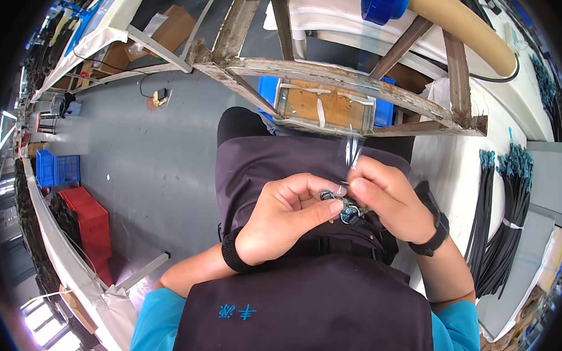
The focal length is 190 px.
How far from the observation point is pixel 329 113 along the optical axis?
2.008 feet

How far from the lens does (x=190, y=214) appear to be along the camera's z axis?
1155mm

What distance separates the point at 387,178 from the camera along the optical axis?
17.7cm

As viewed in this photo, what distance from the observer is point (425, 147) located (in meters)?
0.510

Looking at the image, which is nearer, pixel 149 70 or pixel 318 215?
pixel 318 215

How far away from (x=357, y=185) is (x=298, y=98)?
52.4cm

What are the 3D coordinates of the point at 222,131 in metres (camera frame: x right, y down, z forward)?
(-0.173, -0.132, 0.546)

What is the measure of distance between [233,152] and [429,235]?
0.419 metres

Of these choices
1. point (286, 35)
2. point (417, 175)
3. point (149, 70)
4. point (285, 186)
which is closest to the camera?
point (285, 186)

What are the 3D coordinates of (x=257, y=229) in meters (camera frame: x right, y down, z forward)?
(-0.024, 0.055, 0.189)

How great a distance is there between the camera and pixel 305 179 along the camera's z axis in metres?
0.200

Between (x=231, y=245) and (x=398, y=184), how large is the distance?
0.192 meters

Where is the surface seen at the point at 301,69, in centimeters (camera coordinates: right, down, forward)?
(2.0, -11.3, 18.2)

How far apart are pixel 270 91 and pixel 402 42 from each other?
0.484 metres

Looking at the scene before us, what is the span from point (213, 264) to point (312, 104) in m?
0.584

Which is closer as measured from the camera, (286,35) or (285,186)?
(285,186)

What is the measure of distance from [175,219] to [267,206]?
1233 millimetres

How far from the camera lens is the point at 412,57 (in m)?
0.400

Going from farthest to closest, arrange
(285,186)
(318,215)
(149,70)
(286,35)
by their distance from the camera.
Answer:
1. (149,70)
2. (286,35)
3. (285,186)
4. (318,215)

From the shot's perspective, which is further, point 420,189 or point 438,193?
point 438,193

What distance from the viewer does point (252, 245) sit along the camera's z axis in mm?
189

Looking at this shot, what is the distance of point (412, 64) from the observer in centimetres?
41.3

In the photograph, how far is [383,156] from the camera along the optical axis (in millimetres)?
441
